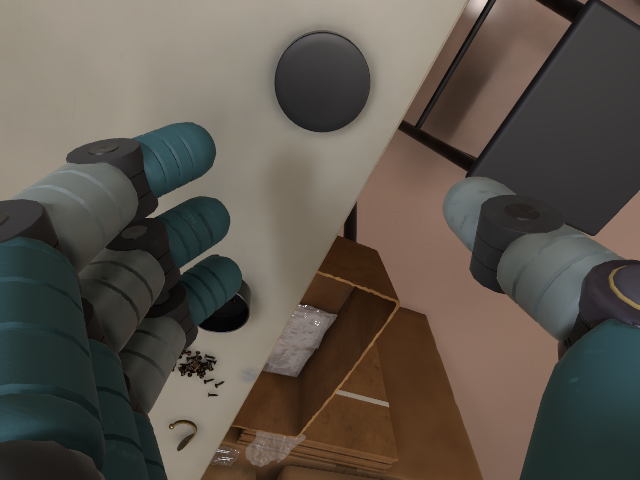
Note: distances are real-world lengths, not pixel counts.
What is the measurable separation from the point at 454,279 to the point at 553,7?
914 millimetres

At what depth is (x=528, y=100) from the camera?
598 mm

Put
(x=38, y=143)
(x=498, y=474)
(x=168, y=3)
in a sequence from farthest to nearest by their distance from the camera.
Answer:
(x=498, y=474), (x=38, y=143), (x=168, y=3)

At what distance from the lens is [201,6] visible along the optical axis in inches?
10.24

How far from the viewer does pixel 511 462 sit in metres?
2.070

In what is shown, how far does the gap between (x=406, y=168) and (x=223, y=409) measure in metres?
0.844

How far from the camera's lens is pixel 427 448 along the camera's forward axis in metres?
0.991

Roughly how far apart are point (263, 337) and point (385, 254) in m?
0.919

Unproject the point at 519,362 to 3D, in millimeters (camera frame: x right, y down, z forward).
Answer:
(805, 495, 1630)

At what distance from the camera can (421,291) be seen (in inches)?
55.15

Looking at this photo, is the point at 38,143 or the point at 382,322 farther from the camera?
the point at 382,322

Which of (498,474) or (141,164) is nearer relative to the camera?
(141,164)

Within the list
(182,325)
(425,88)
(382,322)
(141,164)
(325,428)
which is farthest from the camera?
(425,88)

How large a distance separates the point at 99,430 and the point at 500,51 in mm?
1136

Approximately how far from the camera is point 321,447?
2.704 ft

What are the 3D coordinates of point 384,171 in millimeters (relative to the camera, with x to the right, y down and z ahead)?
(183, -194, 1144)

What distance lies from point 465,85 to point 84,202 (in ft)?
3.500

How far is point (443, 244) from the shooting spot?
4.239 feet

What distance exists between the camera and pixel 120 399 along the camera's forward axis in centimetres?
11.1

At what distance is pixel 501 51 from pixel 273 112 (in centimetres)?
90.3

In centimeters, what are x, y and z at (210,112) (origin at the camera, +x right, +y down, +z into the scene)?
(-8.1, -9.4, 29.8)

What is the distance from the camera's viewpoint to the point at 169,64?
0.279 metres

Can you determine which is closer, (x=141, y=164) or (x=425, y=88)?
(x=141, y=164)
